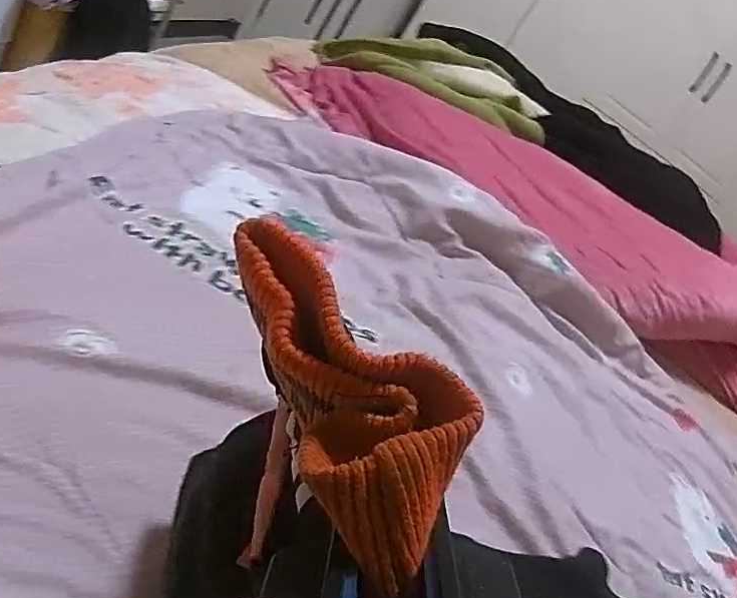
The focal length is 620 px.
Point (44,315) or point (389,265): which one is nearer the camera?
Point (44,315).

Along the viewing direction, how far away is point (370,434) (m)? Roughly is fine.
Roughly 0.09 metres from the viewpoint.

Which one is farther, camera-wise: point (374,378) or point (384,61)?
Point (384,61) is the more distant one.

Let me know whether point (21,99) is farther from the camera than 0.3 metres.
yes

Judge whether point (702,26) lies more than 0.98 metres away from the camera.
yes

